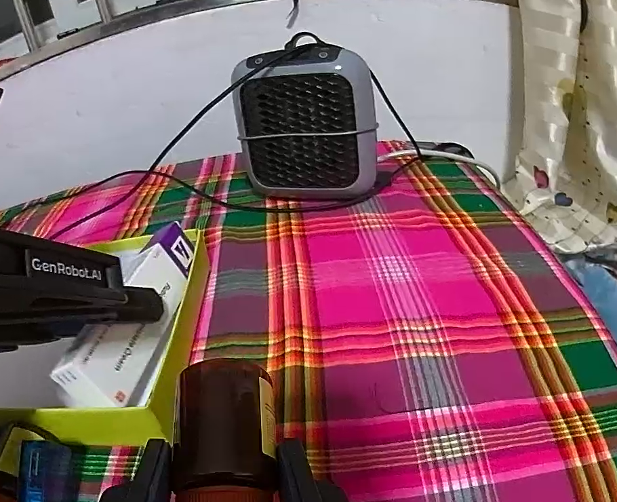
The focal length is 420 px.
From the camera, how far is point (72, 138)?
634 mm

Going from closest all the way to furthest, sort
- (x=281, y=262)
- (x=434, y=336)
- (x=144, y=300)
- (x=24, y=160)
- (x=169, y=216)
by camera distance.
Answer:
(x=144, y=300), (x=434, y=336), (x=281, y=262), (x=169, y=216), (x=24, y=160)

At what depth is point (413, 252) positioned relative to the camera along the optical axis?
29.8 centimetres

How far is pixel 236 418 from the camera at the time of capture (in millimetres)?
105

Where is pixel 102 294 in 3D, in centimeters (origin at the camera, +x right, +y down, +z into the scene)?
(-7.0, 1.3, 13.1)

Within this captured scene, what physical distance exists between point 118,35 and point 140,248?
1.598ft

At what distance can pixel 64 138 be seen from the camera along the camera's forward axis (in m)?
0.63

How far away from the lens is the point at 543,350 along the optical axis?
0.21 meters

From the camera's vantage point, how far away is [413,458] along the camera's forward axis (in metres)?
0.16

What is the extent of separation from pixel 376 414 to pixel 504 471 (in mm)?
68

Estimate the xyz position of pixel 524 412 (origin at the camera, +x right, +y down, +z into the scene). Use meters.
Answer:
(0.111, 0.072, 0.177)

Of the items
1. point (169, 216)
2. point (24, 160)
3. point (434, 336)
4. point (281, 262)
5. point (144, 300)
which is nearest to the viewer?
point (144, 300)

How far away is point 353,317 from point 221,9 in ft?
1.84

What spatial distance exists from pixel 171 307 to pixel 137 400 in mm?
59

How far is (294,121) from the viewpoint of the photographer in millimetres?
336

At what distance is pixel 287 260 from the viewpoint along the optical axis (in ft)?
0.97

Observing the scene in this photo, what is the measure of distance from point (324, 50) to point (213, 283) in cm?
20.9

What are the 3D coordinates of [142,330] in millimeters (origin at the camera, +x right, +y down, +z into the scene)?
(-81, 37, 191)

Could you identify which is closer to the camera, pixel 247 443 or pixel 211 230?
pixel 247 443

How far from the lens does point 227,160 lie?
0.50m

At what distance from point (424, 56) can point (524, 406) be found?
626mm

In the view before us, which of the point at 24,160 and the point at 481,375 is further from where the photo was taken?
the point at 24,160

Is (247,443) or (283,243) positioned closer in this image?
(247,443)
